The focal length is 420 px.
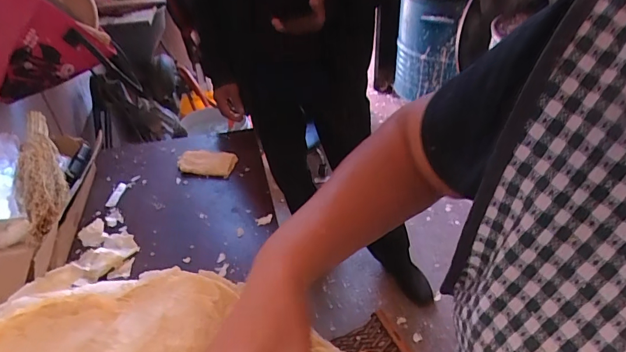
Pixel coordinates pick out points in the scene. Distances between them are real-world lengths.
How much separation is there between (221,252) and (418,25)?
5.745 feet

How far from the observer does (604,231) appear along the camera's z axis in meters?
0.179

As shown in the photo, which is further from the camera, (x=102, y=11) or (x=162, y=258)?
(x=102, y=11)

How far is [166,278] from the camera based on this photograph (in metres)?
0.493

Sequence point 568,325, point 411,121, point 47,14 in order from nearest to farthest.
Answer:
point 568,325, point 411,121, point 47,14

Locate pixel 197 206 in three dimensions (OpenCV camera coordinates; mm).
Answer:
(-227, 59, 830)

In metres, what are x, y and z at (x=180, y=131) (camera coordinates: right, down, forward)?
(-0.530, -0.179, 1.687)

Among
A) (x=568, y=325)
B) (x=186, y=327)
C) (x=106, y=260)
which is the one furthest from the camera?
(x=106, y=260)

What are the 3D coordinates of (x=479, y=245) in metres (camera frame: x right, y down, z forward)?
(0.090, 0.037, 0.226)

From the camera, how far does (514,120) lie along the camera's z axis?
0.194m

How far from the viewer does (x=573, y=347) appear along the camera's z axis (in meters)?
0.179

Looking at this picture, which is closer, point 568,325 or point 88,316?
point 568,325

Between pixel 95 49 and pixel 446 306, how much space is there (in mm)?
1355

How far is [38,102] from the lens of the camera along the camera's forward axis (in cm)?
132.2

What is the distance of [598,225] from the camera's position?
0.181m

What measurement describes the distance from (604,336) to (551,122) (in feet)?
0.299

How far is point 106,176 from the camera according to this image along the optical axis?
926mm

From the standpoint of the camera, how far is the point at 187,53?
2.651m

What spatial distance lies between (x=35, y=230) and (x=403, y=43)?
203.0 cm

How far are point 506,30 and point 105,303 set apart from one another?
179.3cm

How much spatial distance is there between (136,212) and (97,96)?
3.499 feet

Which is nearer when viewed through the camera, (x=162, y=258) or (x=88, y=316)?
(x=88, y=316)

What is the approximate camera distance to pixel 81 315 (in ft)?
1.621
